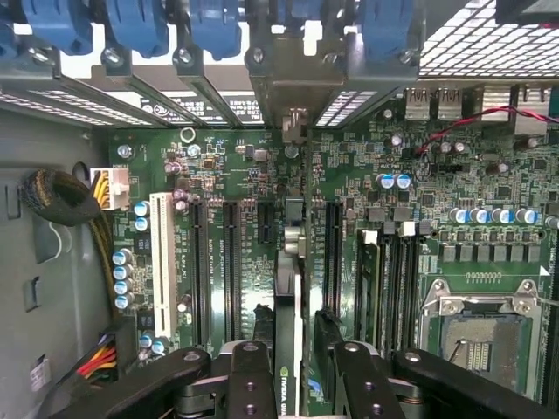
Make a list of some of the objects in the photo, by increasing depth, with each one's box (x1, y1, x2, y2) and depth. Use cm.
- blue plastic clip: [357, 0, 413, 63]; 8.2 cm
- blue plastic clip: [106, 0, 169, 58]; 8.2 cm
- blue plastic clip: [22, 0, 93, 56]; 8.3 cm
- blue plastic clip: [190, 0, 241, 60]; 8.4 cm
- white PCI slot: [149, 193, 177, 340]; 19.8 cm
- silver cylindrical capacitor: [376, 174, 395, 189]; 20.0 cm
- silver cylindrical capacitor: [492, 209, 513, 224]; 20.0 cm
- silver cylindrical capacitor: [449, 208, 467, 223]; 20.1 cm
- silver cylindrical capacitor: [470, 208, 488, 223]; 20.2 cm
- silver cylindrical capacitor: [514, 209, 537, 224]; 20.2 cm
- silver cylindrical capacitor: [134, 201, 150, 217]; 20.3 cm
- silver cylindrical capacitor: [135, 217, 149, 232]; 20.4 cm
- black PCIe slot: [323, 203, 343, 317]; 20.4 cm
- silver cylindrical capacitor: [112, 248, 133, 266]; 20.6 cm
- green motherboard: [110, 115, 559, 416]; 20.6 cm
- silver cylindrical capacitor: [113, 264, 133, 280]; 20.6 cm
- silver cylindrical capacitor: [114, 278, 132, 295]; 20.7 cm
- silver cylindrical capacitor: [114, 292, 135, 310]; 20.8 cm
- black PCIe slot: [190, 201, 210, 345]; 20.9 cm
- black PCIe slot: [223, 202, 241, 340]; 20.9 cm

